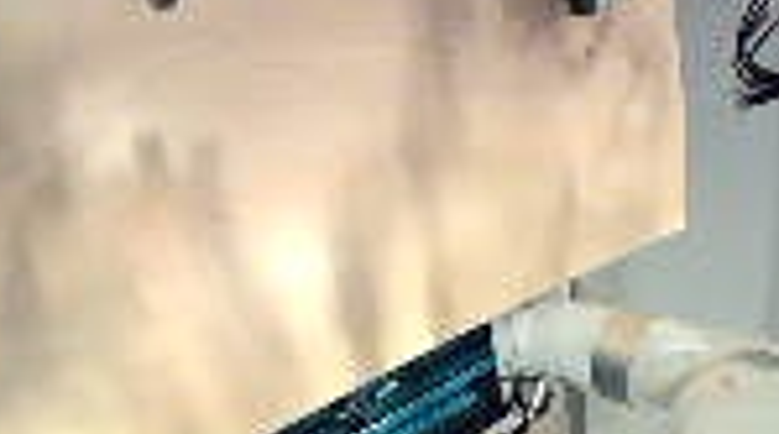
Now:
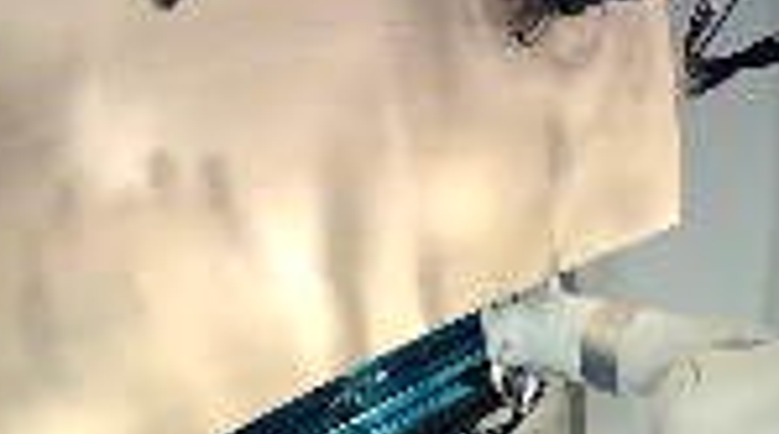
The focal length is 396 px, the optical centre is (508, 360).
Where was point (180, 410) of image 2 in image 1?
[183, 432]
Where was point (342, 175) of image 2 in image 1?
[346, 185]
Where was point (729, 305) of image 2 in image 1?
[733, 307]
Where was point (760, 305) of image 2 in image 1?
[763, 307]
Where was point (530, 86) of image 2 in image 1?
[537, 87]
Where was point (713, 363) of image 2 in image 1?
[728, 389]
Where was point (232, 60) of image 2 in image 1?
[228, 65]
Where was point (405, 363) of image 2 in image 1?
[412, 375]
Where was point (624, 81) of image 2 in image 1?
[635, 80]
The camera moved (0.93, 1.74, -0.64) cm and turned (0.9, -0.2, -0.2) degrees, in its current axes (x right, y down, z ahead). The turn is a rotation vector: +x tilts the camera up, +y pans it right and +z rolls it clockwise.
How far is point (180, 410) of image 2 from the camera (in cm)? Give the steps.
Match in image 1: (183, 432)
Lens distortion: too large to triangulate
Depth ≈ 22.6 cm
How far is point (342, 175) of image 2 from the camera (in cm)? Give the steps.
Match in image 1: (346, 185)
Lens distortion: too large to triangulate
Depth ≈ 26.4 cm
